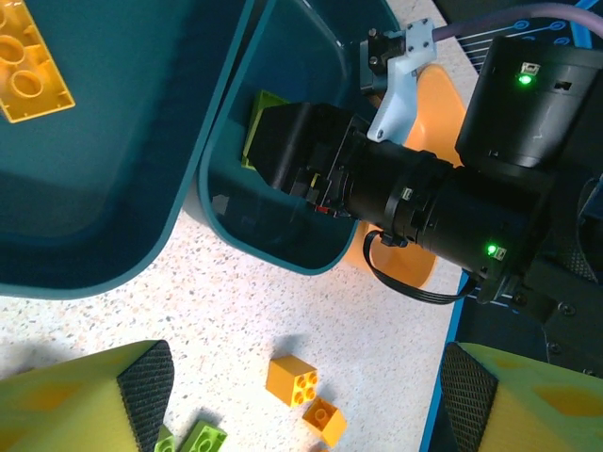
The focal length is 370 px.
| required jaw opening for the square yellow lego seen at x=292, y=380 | 53 mm |
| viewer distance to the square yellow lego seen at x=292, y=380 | 346 mm |
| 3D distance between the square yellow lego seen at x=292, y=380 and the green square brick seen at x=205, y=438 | 89 mm |
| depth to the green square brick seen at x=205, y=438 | 312 mm |
